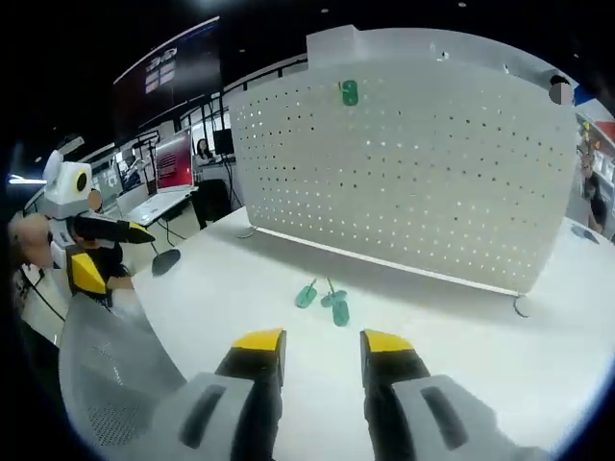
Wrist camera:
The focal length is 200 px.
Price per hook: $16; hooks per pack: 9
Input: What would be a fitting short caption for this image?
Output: Gripper poised above a white tabletop
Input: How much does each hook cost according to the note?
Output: $16
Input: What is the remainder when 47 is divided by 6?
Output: 5
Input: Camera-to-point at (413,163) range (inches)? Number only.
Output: 10.7
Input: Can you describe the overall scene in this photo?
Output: A gripper with yellow-tipped fingers reaches over a white table where a few small green items lie in front of an upright panel full of holes. Another black and yellow gripper device is at the left, near an open laptop. The background is a dark-ceilinged indoor space with a large screen and a person in the distance.
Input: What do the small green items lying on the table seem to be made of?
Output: Probably plastic
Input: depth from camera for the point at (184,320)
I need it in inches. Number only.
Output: 11.3
